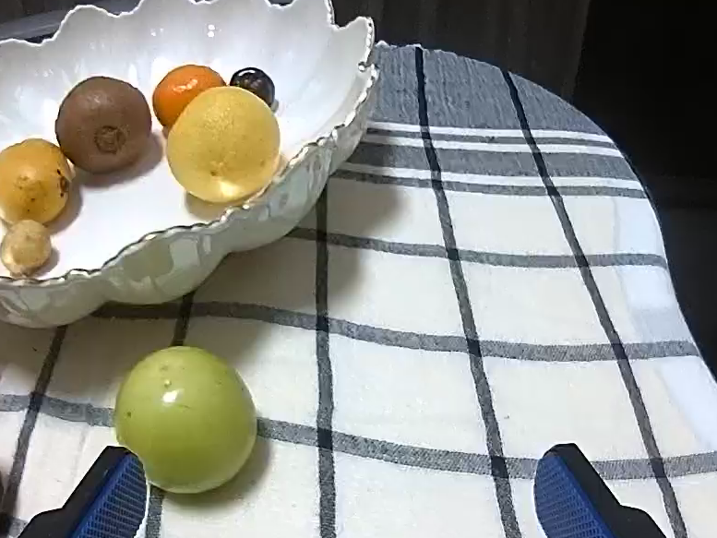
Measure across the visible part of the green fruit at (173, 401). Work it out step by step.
Physical span ~ 4.6 cm
Edges: (142, 360), (232, 477)
Span in pixels = sqrt((232 - 142)**2 + (477 - 360)**2) = 148 px
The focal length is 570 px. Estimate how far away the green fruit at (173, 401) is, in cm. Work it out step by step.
Depth = focal length * physical span / span in pixels = 570 * 4.6 / 148 = 17.7 cm
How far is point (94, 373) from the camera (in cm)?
22.1
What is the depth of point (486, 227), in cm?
27.3
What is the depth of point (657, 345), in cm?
21.9
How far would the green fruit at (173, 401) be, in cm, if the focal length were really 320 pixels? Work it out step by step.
Depth = focal length * physical span / span in pixels = 320 * 4.6 / 148 = 9.9 cm
